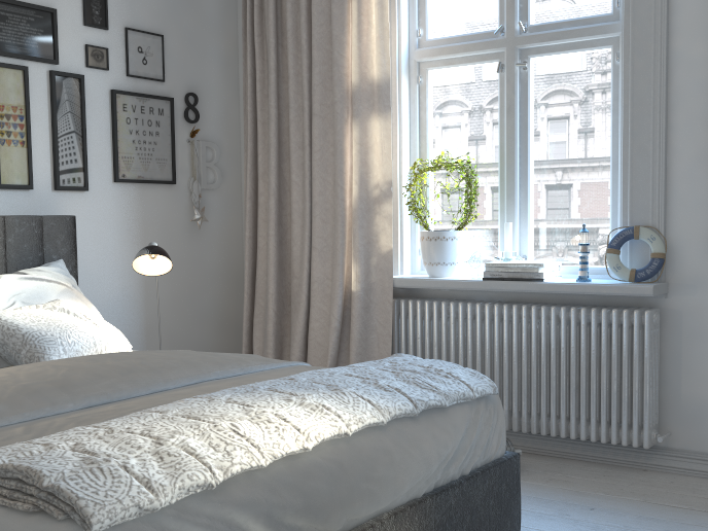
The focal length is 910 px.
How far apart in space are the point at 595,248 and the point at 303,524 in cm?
241

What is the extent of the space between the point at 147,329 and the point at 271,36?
4.94ft

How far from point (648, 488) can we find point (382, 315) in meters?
1.40

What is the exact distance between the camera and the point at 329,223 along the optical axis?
4244 millimetres

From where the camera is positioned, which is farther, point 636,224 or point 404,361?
point 636,224

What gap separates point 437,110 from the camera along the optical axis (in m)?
4.30

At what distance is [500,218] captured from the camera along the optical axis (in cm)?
410

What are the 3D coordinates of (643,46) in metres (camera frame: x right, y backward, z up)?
(1.14, -3.58, 0.86)

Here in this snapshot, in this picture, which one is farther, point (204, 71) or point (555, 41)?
point (204, 71)

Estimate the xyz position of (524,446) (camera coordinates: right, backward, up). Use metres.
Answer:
(0.74, -3.92, -0.79)

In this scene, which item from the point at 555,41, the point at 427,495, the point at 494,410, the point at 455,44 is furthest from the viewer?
the point at 455,44

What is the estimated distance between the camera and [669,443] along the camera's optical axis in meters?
3.59

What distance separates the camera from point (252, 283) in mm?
4492

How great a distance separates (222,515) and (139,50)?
3107 millimetres

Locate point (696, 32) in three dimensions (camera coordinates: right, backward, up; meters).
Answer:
(1.30, -3.47, 0.89)

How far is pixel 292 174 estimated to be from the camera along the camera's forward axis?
14.2ft

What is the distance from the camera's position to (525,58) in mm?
3999

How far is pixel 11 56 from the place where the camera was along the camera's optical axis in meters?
3.76

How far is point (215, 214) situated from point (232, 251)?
0.22 m

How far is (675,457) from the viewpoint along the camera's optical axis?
3559 millimetres

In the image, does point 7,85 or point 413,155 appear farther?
point 413,155

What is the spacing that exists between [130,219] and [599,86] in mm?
2185

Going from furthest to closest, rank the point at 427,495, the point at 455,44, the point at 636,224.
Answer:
the point at 455,44, the point at 636,224, the point at 427,495
